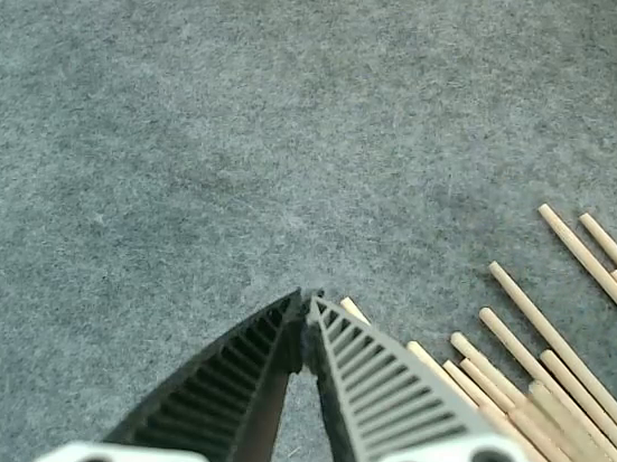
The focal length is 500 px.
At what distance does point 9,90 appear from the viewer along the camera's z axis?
0.255 metres

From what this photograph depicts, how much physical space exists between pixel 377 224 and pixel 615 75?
14.4 centimetres

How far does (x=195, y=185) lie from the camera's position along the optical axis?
0.768ft

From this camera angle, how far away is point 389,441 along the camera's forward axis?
0.260 ft

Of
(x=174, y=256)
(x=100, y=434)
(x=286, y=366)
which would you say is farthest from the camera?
(x=174, y=256)

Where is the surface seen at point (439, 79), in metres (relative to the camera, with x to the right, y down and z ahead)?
(0.065, -0.075, 0.250)

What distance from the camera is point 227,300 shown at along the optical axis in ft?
0.706

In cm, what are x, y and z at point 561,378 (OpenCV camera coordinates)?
(10.0, 5.8, 19.9)

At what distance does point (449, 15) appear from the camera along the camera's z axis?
0.264 metres

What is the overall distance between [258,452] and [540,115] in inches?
8.44

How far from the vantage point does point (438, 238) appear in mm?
222

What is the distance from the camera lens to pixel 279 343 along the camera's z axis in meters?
0.112

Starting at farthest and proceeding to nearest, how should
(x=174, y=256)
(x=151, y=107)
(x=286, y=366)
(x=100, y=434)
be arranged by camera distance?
(x=151, y=107), (x=174, y=256), (x=100, y=434), (x=286, y=366)

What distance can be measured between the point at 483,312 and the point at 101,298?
0.527 ft

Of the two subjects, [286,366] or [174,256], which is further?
[174,256]

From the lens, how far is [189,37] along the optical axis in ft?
0.865

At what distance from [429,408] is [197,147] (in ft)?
0.609

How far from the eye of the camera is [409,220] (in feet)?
0.738

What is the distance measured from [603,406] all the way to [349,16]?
8.47 inches

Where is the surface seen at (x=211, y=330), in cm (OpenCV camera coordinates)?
(-4.0, 4.1, 21.1)

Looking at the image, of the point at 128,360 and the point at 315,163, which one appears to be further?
the point at 315,163

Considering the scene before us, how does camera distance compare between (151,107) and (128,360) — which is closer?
(128,360)

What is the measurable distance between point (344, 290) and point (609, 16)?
20.3cm
